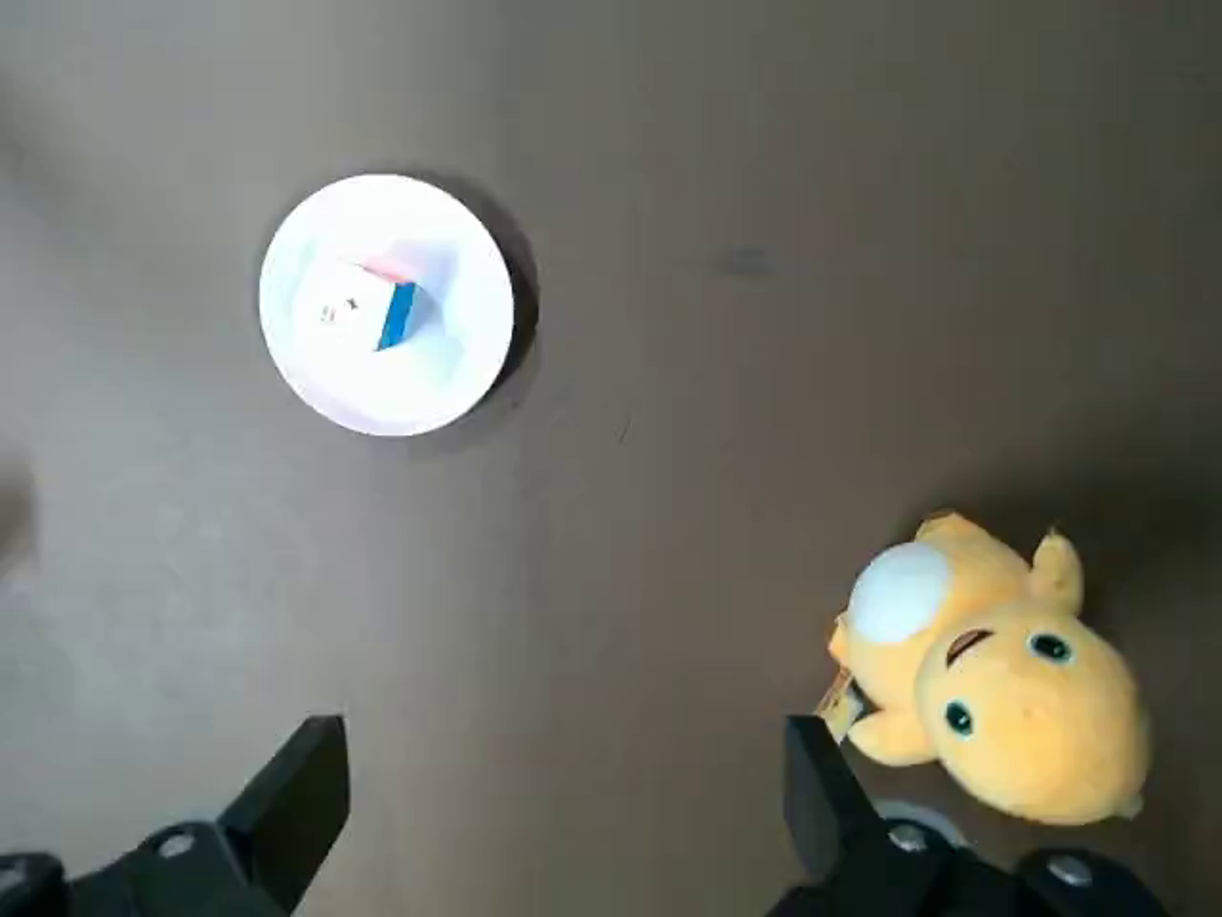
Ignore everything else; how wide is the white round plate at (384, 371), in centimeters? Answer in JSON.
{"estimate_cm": 18.8}
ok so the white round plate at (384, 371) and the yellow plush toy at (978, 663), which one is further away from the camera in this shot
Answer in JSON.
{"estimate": "white round plate"}
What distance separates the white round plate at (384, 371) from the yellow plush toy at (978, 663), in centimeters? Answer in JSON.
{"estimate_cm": 43.5}
